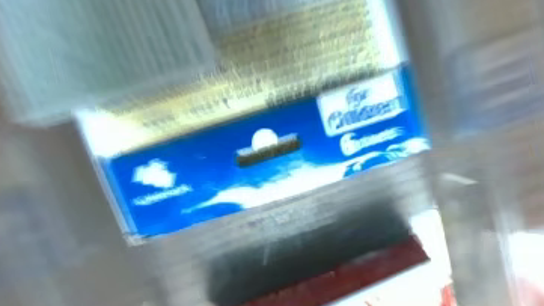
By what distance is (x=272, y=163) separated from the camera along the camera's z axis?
15.9 centimetres

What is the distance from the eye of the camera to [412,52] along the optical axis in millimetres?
183

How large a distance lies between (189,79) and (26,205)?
0.339ft

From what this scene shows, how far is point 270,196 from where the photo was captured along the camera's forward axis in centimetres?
16.2

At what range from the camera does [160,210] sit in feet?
0.530

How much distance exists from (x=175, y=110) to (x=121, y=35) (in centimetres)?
3.6

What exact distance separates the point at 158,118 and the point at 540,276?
0.173 metres

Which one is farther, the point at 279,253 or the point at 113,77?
the point at 279,253

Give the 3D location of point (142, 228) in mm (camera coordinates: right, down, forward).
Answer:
(-41, 24, 163)

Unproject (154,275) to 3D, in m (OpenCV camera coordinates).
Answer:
(-0.046, 0.048, 0.200)

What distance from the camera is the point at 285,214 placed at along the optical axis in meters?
0.195

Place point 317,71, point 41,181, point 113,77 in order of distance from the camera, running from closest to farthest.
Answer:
point 113,77 → point 317,71 → point 41,181

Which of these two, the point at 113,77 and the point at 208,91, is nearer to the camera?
the point at 113,77

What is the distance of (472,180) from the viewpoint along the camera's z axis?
193mm

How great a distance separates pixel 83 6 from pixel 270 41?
5.3cm

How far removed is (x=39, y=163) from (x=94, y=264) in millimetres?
43

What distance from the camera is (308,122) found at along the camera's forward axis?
0.156 metres

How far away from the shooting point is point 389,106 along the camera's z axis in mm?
156

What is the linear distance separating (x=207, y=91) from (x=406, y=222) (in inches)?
3.86

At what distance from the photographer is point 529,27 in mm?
181

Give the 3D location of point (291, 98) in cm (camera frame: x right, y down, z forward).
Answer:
(0.7, -1.7, 15.5)

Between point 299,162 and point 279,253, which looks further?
point 279,253

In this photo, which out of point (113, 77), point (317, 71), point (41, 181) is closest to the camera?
point (113, 77)
